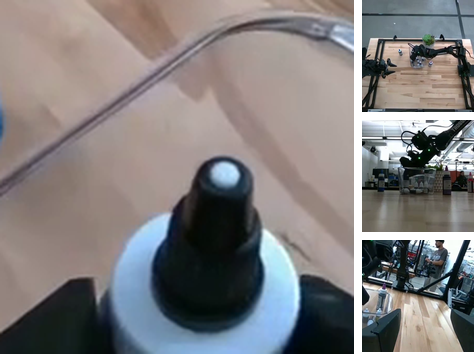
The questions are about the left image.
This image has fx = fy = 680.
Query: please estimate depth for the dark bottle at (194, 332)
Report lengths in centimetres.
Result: That's 9.1 cm.
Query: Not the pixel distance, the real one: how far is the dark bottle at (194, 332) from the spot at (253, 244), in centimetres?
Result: It's about 1.5 cm.
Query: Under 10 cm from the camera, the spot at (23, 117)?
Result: no
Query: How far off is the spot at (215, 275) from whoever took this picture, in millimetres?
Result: It's 86 mm away.
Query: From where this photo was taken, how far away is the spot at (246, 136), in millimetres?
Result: 236 mm from the camera.
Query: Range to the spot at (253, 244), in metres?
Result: Roughly 0.086 m.
